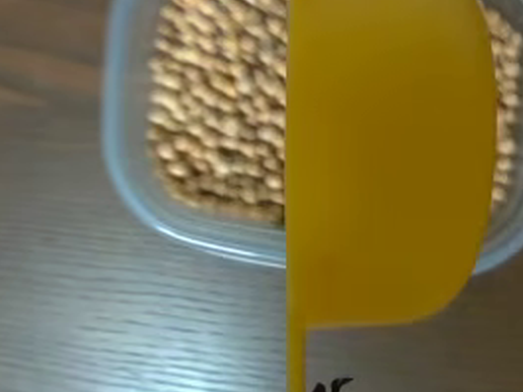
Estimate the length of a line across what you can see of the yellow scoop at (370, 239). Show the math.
Real span ≈ 2.8 cm
Edge pixels: (287, 239), (480, 239)
Apparent span = 480 − 287 = 193 px
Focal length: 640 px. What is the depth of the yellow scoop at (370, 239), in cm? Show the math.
Depth = focal length × real span / apparent span = 640 × 2.8 / 193 = 9.3 cm
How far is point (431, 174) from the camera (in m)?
0.09
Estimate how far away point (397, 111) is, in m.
0.09
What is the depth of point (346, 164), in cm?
8.4
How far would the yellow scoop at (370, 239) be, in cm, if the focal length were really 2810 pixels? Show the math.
Depth = focal length × real span / apparent span = 2810 × 2.8 / 193 = 40.8 cm
